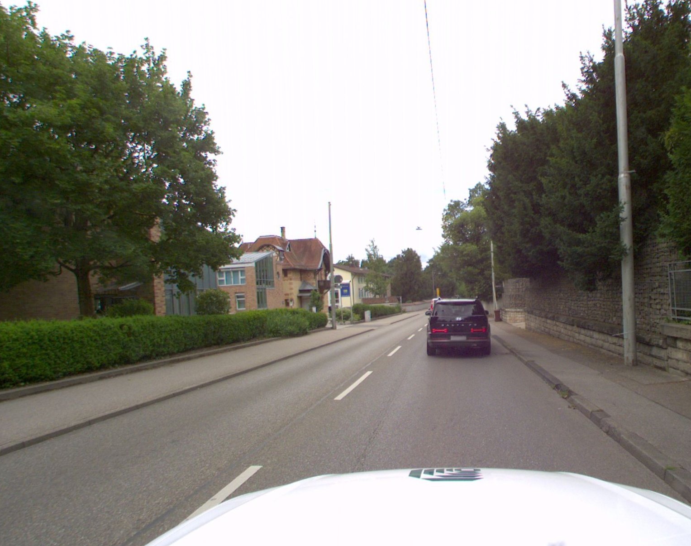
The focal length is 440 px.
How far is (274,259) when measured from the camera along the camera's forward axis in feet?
166

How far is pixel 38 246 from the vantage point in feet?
46.9

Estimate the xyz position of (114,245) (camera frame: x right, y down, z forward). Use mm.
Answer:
(-6690, -747, 15177)

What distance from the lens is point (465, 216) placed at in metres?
43.0

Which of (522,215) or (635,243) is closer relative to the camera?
(635,243)

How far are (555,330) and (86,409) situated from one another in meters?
13.8

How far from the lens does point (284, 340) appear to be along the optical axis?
851 inches

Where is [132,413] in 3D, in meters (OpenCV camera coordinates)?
(-3.36, 2.30, 7.98)

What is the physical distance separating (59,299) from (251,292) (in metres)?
24.7

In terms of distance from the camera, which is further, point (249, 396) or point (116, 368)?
point (116, 368)

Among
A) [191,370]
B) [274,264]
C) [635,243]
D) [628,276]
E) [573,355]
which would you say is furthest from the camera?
[274,264]

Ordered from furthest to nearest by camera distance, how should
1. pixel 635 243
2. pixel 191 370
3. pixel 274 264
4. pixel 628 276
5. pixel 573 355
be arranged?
pixel 274 264
pixel 191 370
pixel 573 355
pixel 635 243
pixel 628 276

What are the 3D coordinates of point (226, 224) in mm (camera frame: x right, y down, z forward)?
(-4256, -1742, 18124)

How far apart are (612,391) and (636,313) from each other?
3486mm

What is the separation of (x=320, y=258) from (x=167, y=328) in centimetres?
4503

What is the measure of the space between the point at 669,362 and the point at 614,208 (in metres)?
3.00

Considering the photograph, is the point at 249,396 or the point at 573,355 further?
the point at 573,355

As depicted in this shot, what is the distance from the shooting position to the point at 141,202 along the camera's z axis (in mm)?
16698

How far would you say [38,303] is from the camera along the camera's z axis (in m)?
20.0

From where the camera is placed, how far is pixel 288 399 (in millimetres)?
7628

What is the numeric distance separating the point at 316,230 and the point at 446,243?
22.8m

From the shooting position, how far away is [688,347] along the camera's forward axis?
6.05 meters

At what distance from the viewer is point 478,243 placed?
42.6 meters
